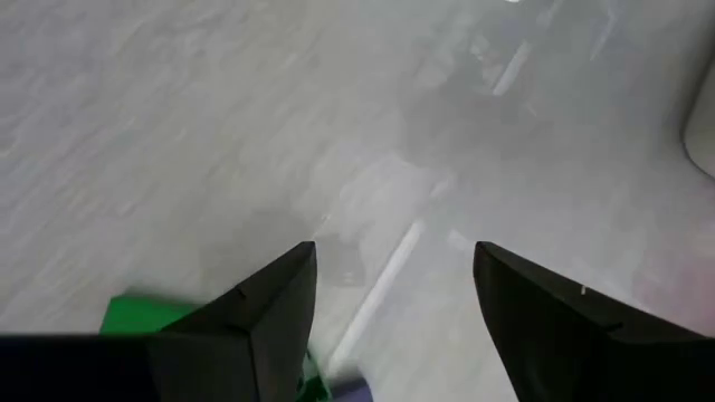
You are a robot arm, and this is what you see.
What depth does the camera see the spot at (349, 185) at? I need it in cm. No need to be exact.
23

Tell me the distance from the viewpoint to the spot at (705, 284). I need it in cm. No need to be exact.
29

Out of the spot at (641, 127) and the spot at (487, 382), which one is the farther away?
spot at (641, 127)

